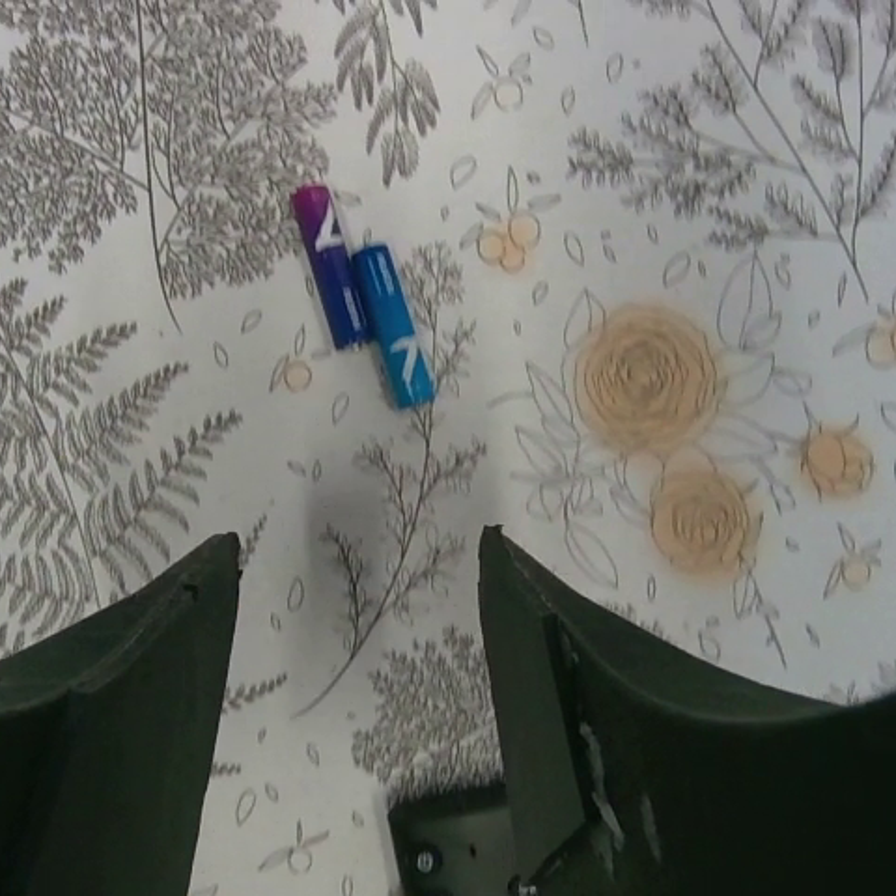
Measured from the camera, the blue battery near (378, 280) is 18.7 centimeters away.
